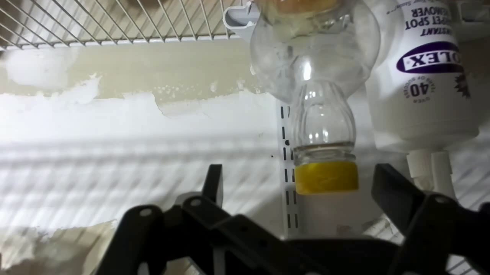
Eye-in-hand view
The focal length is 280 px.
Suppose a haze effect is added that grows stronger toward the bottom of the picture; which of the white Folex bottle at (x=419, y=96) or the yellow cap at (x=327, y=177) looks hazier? The yellow cap
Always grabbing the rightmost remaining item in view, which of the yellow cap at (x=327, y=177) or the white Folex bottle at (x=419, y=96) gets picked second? The yellow cap
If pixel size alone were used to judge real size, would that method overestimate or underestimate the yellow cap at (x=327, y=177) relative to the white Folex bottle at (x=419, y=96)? Overestimate
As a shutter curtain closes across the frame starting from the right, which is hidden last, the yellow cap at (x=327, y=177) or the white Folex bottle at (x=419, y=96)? The yellow cap
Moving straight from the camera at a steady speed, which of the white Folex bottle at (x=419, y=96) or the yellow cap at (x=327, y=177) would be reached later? The white Folex bottle
